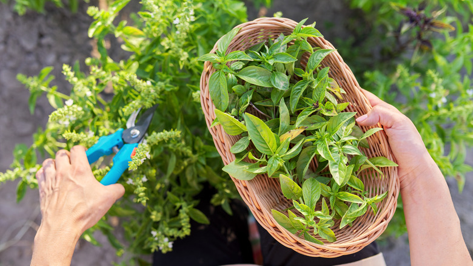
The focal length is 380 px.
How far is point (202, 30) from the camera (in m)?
0.60
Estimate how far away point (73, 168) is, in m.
0.53
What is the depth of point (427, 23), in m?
0.74
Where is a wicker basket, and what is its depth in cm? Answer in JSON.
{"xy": [271, 189], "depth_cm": 54.7}
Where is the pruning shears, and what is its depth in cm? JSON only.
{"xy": [121, 144], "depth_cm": 56.5}
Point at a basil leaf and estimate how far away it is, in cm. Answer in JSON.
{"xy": [261, 135], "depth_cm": 46.9}
